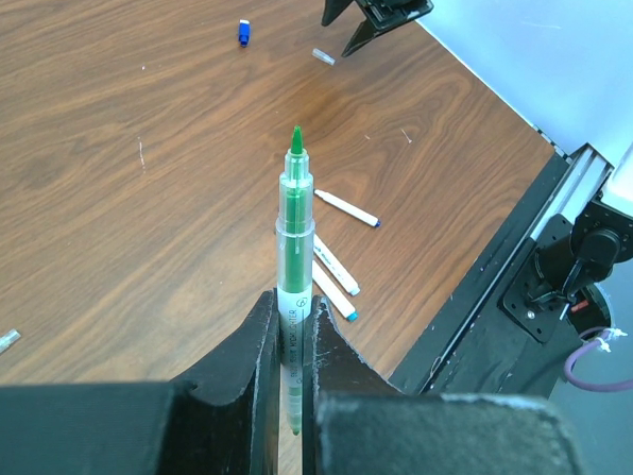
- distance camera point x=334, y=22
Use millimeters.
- Maybe 619 millimeters.
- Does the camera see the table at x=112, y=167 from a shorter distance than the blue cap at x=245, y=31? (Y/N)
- Y
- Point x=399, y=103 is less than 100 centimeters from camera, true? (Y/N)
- Y
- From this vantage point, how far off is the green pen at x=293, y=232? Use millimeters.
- Roughly 99 millimeters.
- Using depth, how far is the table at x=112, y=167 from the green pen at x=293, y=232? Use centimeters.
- That's roughly 37.3 centimeters.
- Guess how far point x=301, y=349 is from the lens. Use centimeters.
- It's 9.3 centimeters away.
